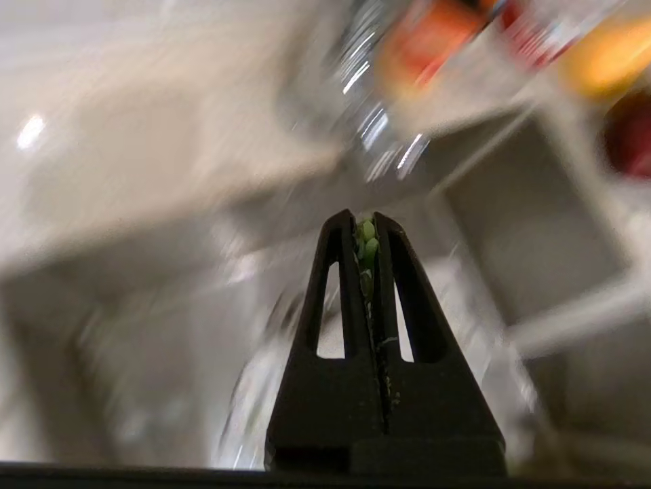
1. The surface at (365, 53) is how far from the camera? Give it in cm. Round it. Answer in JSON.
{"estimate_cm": 26}
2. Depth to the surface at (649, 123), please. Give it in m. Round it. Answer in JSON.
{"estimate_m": 0.39}
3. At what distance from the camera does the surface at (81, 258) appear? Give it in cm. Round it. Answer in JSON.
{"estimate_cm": 29}
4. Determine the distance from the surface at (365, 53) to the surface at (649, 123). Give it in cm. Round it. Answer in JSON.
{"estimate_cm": 30}
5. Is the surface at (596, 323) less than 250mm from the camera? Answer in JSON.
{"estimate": false}
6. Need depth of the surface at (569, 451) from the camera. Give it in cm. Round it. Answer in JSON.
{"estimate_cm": 51}
